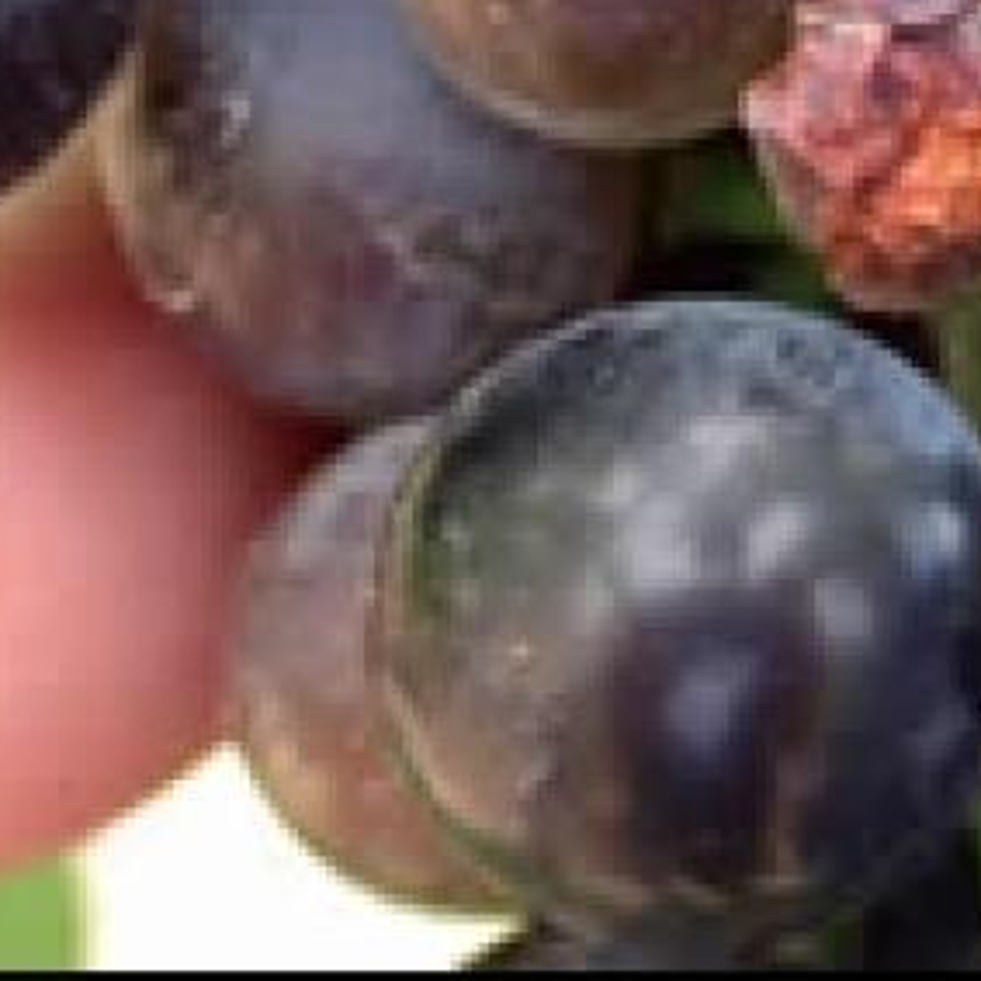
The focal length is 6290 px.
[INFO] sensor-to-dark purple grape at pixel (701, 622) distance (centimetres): 15.3
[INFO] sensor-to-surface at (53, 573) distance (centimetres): 21.8
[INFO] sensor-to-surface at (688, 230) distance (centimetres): 17.9
